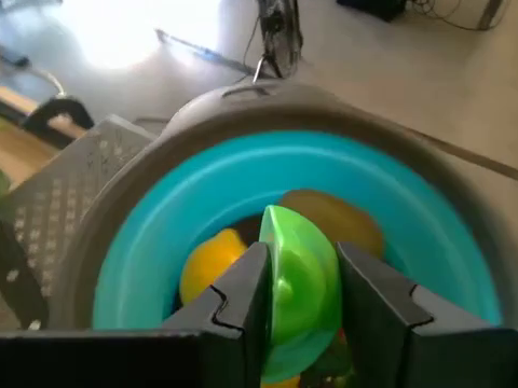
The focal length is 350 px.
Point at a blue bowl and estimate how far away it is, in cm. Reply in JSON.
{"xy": [218, 189], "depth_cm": 21.6}
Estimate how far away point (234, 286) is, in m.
0.073
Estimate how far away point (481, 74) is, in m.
2.037
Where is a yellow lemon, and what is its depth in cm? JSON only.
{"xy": [218, 252], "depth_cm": 19.2}
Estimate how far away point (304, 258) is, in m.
0.090
